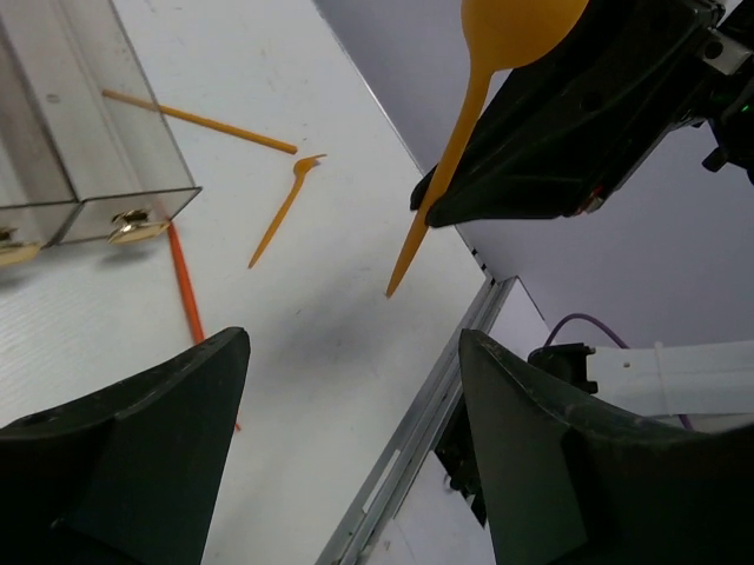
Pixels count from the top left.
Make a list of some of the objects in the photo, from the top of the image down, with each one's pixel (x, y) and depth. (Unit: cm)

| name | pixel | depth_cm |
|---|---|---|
| clear acrylic box | [130, 177] | 35.5 |
| clear acrylic box | [38, 200] | 29.5 |
| orange pencil | [190, 305] | 34.9 |

